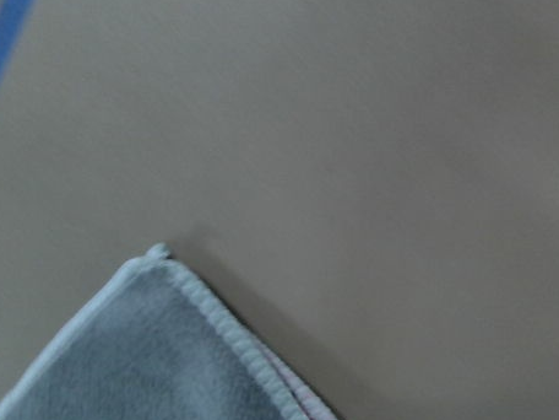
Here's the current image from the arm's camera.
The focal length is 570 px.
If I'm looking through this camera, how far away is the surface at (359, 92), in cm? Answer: 16.5 centimeters.
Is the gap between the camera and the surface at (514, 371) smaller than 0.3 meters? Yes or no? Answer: Yes.
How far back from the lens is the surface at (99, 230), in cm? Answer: 18.9 centimeters.
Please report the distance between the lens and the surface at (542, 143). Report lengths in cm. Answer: 15.5 centimeters.
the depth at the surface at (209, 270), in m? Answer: 0.182 meters.
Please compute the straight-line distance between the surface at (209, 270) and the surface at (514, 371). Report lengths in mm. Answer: 99 millimeters.
